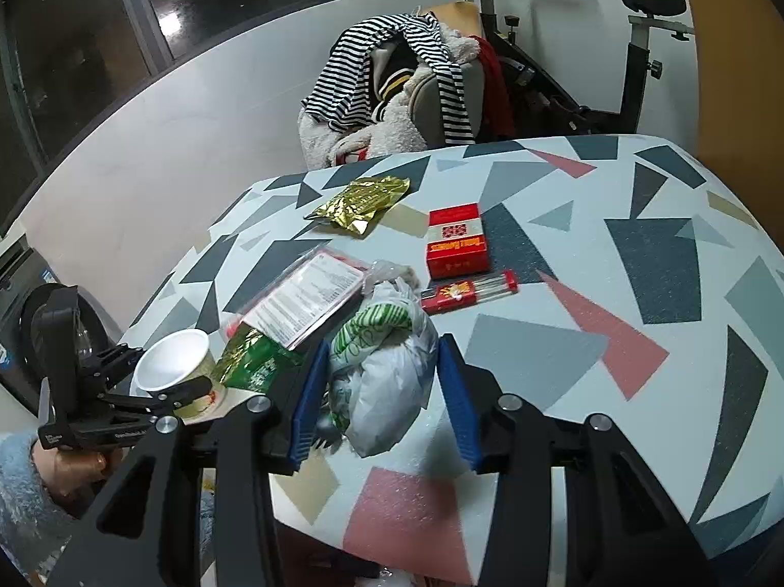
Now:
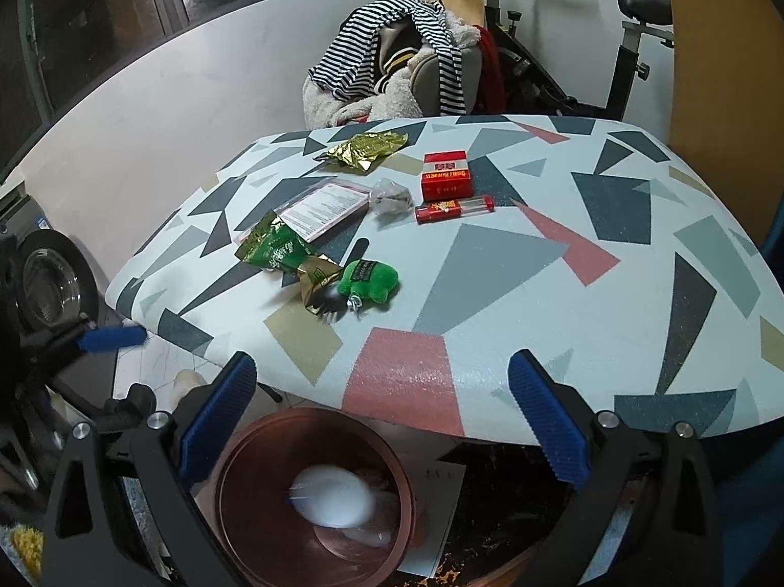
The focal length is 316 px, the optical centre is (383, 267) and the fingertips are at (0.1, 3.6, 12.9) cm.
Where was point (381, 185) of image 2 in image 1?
[377, 269]
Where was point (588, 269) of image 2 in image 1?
[632, 373]
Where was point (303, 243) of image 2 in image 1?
[287, 354]
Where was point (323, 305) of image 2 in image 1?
[316, 436]
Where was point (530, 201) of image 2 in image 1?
[559, 272]
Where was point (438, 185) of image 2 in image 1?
[447, 260]
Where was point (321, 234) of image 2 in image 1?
[310, 334]
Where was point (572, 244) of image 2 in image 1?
[612, 336]
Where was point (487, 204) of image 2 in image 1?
[509, 282]
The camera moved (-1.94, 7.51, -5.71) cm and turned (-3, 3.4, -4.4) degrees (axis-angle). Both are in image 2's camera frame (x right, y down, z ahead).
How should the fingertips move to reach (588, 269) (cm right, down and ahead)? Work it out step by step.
Match in image 1: (632, 373)
Lens distortion: too large to triangulate
Estimated depth ≈ 22.8 cm
Right of the camera ≈ 17.5 cm
Down from the camera ≈ 0.2 cm
From the fingertips = (right, down, depth) - fingertips = (17.5, 0.2, 22.8) - (0.1, 3.6, 12.9) = (17.4, -3.4, 9.9) cm
Would closing now pinch that exact spot? no
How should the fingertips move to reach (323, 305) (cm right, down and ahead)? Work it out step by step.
Match in image 1: (316, 436)
Lens distortion: too large to triangulate
Estimated depth ≈ 26.4 cm
Right of the camera = (x - centre x) · depth / focal length = (323 - 383) · 26.4 / 316 = -5.0 cm
Down from the camera = (y - centre y) · depth / focal length = (305 - 267) · 26.4 / 316 = 3.2 cm
From the fingertips = (right, down, depth) - fingertips = (-5.0, 3.2, 26.4) - (0.1, 3.6, 12.9) = (-5.1, -0.4, 13.5) cm
Would closing now pinch that exact spot? no
